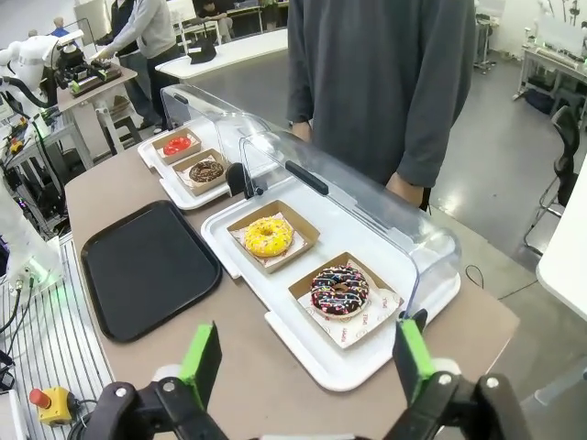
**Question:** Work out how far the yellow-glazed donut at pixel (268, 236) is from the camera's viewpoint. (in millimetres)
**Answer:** Estimated at 605 mm.

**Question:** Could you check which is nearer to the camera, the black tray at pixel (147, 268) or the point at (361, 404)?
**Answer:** The point at (361, 404).

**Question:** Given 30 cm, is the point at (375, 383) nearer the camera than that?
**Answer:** No

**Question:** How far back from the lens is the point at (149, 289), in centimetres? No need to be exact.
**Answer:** Roughly 60 cm from the viewpoint.

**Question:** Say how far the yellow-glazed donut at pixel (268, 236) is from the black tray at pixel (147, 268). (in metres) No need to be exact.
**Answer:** Roughly 0.27 m in a straight line.

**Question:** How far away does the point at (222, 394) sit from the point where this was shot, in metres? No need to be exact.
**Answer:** 0.44 m or so.

